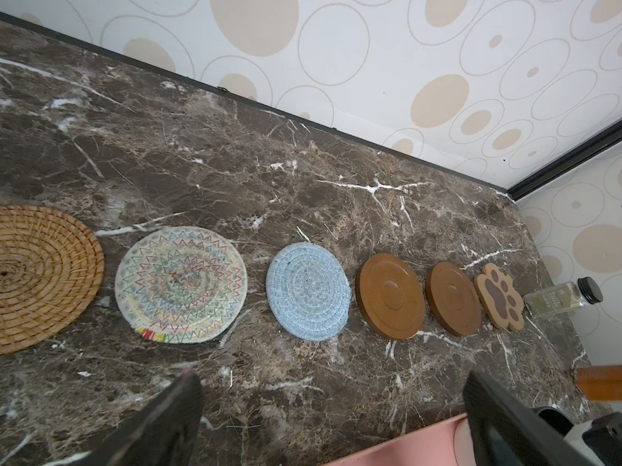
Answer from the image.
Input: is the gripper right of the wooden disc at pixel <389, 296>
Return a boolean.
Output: False
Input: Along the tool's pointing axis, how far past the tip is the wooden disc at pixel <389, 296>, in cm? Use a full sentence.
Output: Counting only the direction the gripper points, the wooden disc at pixel <389, 296> is ahead of the jaw tips by 22.4 cm.
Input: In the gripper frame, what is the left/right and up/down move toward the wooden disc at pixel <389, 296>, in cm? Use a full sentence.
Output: The alignment correction needed for the wooden disc at pixel <389, 296> in gripper coordinates is 7.7 cm to the right and 13.7 cm down.
